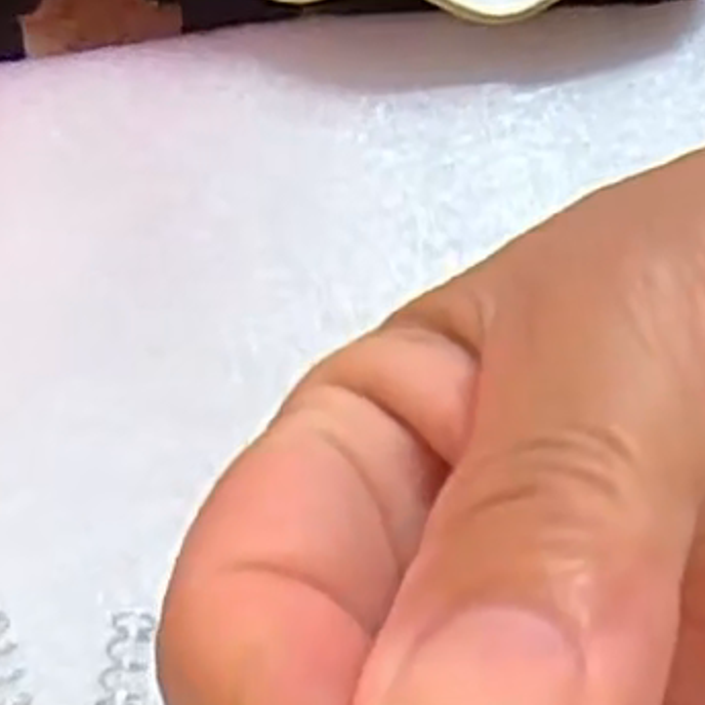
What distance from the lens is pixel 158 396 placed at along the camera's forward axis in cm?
23.8

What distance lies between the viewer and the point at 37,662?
20.8cm

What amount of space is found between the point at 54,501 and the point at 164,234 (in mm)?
58

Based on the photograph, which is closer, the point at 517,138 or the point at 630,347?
the point at 630,347

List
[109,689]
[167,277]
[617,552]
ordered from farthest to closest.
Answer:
[167,277] > [109,689] > [617,552]

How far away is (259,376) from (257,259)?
0.087 feet

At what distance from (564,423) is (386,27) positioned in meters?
0.19

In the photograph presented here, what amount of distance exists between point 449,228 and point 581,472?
0.15m

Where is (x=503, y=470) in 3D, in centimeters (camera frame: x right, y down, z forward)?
(1.3, 1.0, 11.4)

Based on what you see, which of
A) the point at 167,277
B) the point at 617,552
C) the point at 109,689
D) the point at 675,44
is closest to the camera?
the point at 617,552

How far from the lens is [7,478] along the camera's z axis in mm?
229

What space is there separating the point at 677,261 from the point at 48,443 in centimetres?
13.6

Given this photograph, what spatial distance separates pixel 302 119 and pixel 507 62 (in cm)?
4.9

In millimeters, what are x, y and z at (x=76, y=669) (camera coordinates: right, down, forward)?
(-41, 47, 207)

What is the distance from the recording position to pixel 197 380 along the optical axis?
239mm

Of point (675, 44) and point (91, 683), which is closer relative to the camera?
point (91, 683)

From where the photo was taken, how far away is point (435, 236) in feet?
0.83

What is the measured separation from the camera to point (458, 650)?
10.1 cm

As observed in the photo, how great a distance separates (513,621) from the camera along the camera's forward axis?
10.2 centimetres

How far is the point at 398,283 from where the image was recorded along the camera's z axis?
248 millimetres

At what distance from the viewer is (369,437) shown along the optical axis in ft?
0.48

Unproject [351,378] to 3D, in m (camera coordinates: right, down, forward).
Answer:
(0.000, 0.003, 0.152)
